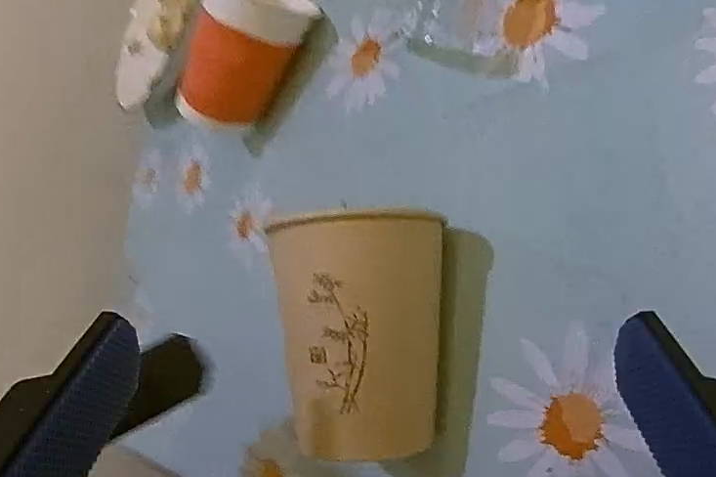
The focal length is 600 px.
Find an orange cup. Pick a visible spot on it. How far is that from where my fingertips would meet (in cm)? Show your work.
Where the fingertips would meet: at (375, 322), depth ≈ 12.9 cm
Orange cup: at (250, 25), depth ≈ 33.3 cm
Ahead = object depth - fingertip depth = 33.3 - 12.9 = 20.4 cm
Right of the fingertips ≈ -7.0 cm
Down from the fingertips ≈ -11.1 cm
Distance = √(ahead² + right² + down²) = √(20.4² + (-7.0)² + (-11.1)²) = 24.3 cm
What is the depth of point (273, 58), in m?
0.35
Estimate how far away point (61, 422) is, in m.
0.08
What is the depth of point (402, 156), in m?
0.28
